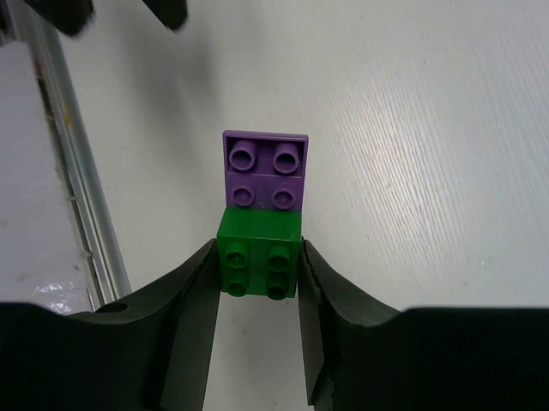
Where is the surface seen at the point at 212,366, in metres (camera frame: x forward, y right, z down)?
(0.335, -0.063, 0.157)

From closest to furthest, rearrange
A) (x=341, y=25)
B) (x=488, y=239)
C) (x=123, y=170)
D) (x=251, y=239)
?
(x=251, y=239) < (x=488, y=239) < (x=341, y=25) < (x=123, y=170)

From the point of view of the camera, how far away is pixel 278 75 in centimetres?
32.1

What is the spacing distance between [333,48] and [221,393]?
0.352 m

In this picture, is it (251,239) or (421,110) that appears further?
(421,110)

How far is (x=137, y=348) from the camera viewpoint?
0.055 m

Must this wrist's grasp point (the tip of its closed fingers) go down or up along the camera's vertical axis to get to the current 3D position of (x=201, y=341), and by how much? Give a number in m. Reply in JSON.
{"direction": "down", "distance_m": 0.024}

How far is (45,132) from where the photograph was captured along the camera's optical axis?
1.205ft

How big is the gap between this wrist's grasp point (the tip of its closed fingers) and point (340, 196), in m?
0.177

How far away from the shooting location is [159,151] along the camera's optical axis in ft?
1.133

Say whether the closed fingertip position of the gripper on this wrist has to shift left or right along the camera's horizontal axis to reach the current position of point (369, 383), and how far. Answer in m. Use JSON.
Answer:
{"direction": "right", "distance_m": 0.021}

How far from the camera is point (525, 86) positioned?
0.922 feet

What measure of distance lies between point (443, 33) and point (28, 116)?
43.5 cm

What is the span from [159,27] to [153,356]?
0.369 meters

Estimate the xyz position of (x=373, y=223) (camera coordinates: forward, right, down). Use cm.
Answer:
(30.5, 9.0, 1.2)

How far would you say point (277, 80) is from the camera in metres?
0.321

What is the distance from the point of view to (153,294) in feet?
0.280

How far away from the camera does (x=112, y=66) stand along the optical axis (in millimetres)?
355

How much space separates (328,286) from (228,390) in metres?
0.293

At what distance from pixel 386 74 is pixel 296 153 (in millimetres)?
227

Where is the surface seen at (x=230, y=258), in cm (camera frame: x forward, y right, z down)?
(12.7, -1.7, 1.8)

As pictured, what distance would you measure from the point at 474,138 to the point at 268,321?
249 mm

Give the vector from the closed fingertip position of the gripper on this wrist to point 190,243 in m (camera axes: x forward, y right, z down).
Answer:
(0.189, -0.078, 0.017)

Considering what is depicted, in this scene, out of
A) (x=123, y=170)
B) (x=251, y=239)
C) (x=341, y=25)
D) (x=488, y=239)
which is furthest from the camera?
(x=123, y=170)

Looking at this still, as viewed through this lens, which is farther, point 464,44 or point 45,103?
point 45,103

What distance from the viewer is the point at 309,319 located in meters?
0.099
